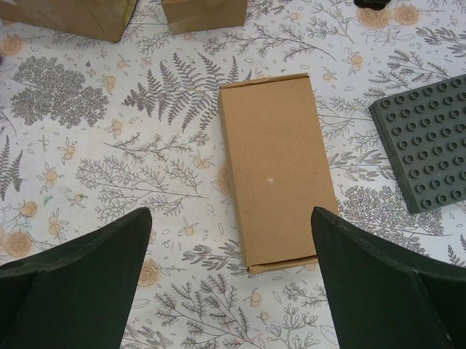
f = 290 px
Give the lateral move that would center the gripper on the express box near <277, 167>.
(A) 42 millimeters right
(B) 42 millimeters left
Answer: (A)
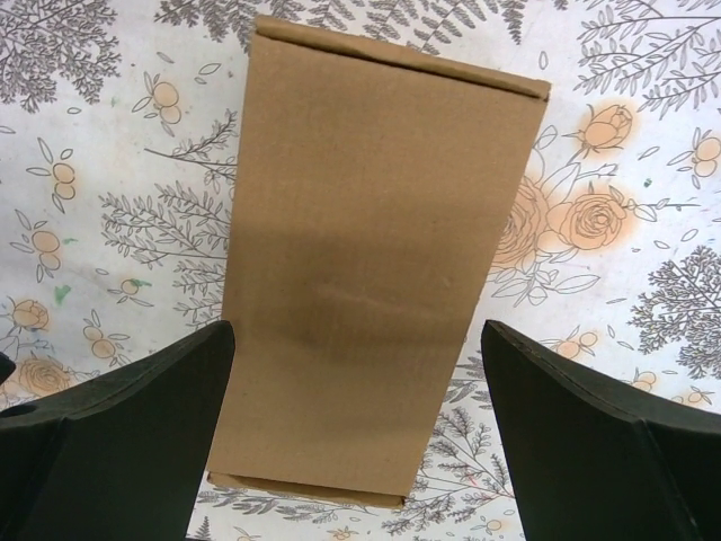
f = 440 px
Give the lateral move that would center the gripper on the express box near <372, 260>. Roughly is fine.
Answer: 5 millimeters right
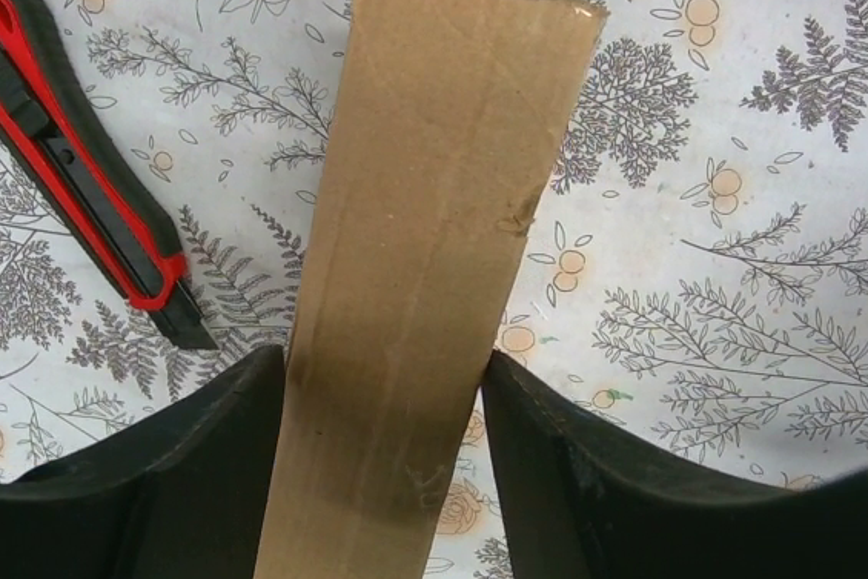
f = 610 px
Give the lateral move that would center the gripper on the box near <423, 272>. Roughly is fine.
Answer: 9 millimeters right
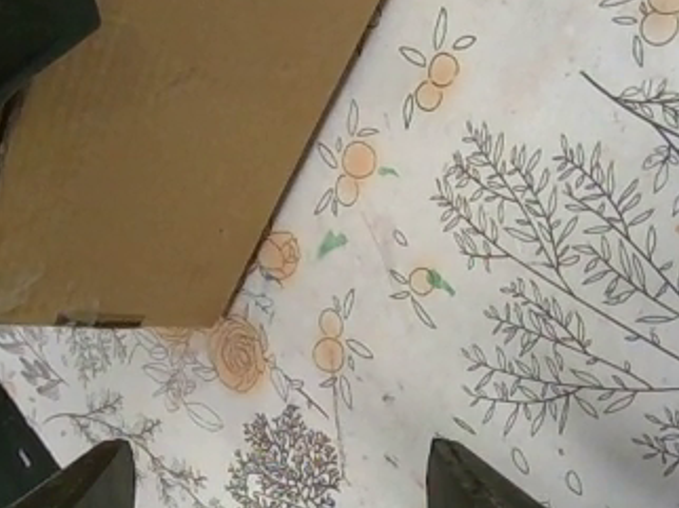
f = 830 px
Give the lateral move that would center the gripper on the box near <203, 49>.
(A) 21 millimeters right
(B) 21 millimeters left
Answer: (B)
